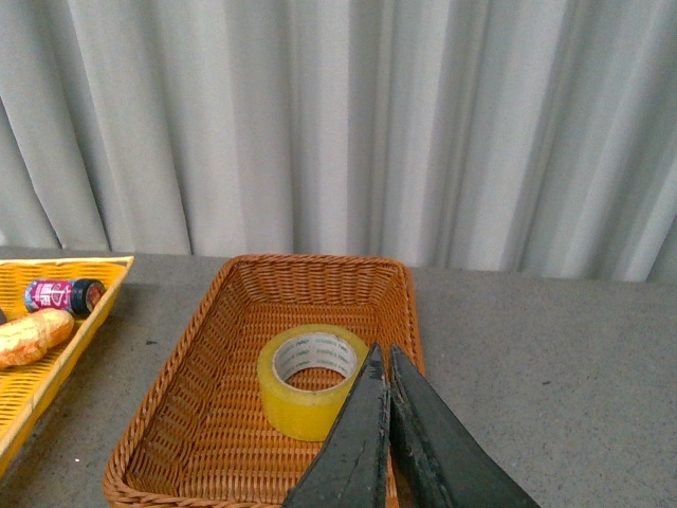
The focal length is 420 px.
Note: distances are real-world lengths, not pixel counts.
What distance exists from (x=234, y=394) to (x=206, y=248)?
0.339 m

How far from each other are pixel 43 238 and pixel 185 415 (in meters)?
0.528

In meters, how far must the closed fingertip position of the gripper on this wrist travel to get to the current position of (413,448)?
0.031

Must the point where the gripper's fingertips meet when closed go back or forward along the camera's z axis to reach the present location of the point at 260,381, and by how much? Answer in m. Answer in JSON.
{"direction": "forward", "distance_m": 0.281}

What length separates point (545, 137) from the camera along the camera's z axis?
59.8 centimetres

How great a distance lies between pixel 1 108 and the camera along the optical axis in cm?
59.2

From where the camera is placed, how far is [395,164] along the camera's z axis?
25.18 inches

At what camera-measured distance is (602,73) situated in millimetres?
546

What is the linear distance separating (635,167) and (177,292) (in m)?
0.692

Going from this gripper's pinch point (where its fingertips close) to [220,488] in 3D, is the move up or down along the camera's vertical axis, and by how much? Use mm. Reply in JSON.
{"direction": "down", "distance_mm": 169}

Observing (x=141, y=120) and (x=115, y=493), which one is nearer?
(x=115, y=493)

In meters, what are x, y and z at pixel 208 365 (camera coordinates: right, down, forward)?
(-0.139, 0.114, 0.448)

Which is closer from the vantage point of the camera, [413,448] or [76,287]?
[413,448]

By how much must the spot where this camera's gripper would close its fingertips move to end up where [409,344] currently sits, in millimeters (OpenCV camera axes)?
(65, 65, 331)

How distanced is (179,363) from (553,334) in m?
0.456

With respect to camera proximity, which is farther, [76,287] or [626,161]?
[626,161]

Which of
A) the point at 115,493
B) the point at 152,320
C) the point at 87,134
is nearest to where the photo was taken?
the point at 115,493

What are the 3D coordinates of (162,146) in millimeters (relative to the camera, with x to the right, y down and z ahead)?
(-257, -164, 610)

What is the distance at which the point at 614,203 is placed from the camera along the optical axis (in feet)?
2.068

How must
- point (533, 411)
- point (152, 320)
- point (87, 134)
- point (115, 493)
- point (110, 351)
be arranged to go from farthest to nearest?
point (87, 134)
point (152, 320)
point (110, 351)
point (533, 411)
point (115, 493)

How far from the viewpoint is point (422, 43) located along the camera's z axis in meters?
0.543

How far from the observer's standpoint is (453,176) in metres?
0.649

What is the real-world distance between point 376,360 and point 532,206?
0.647m

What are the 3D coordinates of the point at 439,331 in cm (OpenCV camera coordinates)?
(13.1, 9.5, 55.0)

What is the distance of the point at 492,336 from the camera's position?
54.2 cm

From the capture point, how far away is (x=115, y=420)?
16.56 inches

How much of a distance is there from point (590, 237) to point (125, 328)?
26.86 inches
